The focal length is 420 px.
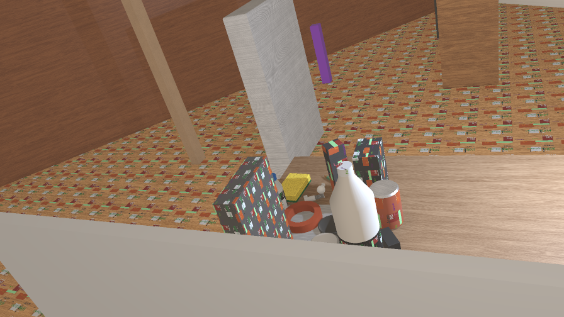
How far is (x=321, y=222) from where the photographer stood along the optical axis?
1.035 meters

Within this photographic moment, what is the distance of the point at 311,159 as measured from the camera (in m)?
1.457

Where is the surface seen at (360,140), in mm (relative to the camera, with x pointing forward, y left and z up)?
(1138, -213, 48)

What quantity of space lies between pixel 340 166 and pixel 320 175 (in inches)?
22.28

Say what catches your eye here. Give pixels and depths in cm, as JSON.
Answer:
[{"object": "box", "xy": [389, 239], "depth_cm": 99.3}, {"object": "can", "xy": [388, 204], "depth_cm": 101.6}, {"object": "sponge", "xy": [295, 186], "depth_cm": 129.2}]

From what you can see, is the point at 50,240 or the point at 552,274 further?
the point at 50,240

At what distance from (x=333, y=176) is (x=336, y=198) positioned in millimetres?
302

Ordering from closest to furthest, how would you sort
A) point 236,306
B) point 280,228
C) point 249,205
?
point 236,306, point 249,205, point 280,228

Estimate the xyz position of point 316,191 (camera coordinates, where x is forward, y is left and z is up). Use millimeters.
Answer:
(1287, -105, -101)

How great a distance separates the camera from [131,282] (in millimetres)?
501

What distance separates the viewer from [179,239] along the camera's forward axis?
0.418m

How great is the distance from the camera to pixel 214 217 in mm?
2376

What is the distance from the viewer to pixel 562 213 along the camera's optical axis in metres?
0.964

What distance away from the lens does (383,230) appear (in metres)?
1.024

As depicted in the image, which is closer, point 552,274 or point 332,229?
point 552,274

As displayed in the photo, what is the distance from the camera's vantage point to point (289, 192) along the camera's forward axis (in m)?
1.272

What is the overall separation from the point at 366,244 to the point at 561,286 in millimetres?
572

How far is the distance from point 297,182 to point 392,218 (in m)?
0.357
